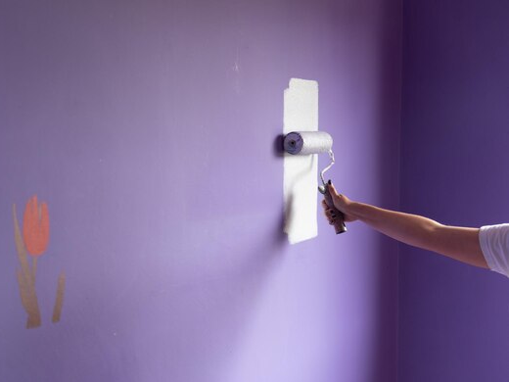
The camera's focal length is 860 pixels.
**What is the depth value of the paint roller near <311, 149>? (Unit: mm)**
~2351 mm

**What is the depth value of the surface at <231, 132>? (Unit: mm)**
~2175 mm

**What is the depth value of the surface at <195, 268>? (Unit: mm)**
~2095 mm

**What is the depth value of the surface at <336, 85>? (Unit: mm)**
~2595 mm

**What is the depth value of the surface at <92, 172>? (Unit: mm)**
~1844 mm

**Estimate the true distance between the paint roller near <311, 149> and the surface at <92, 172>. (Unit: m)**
~0.740 m

